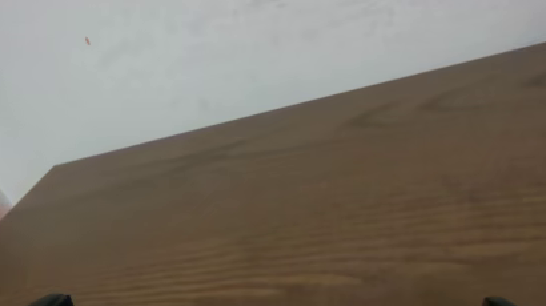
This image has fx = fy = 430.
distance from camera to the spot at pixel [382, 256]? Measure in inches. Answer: 12.7
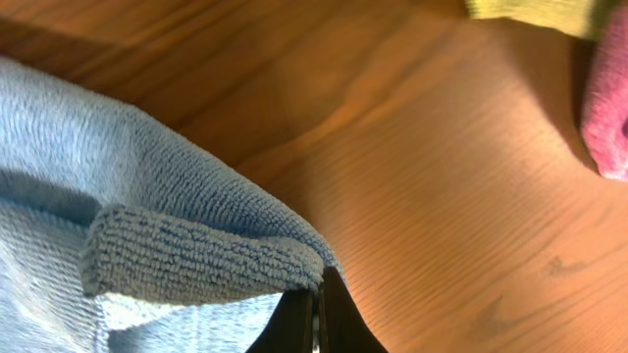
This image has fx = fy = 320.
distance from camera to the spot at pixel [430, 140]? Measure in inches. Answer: 7.4
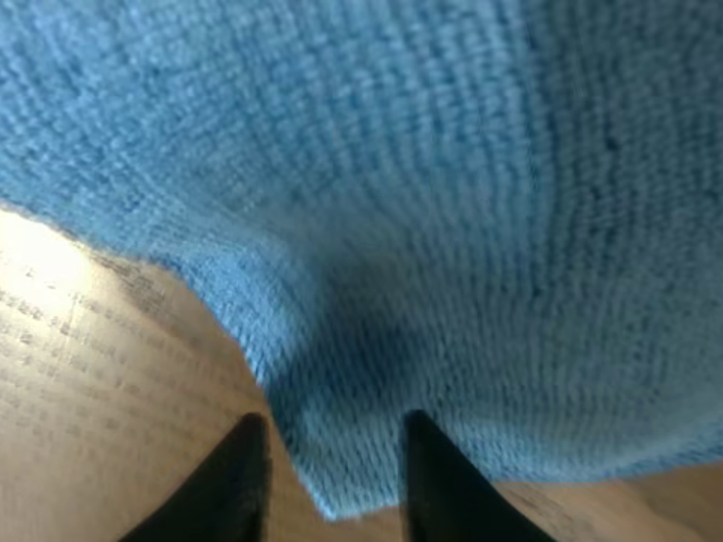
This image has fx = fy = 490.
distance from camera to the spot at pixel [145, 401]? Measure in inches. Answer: 3.9
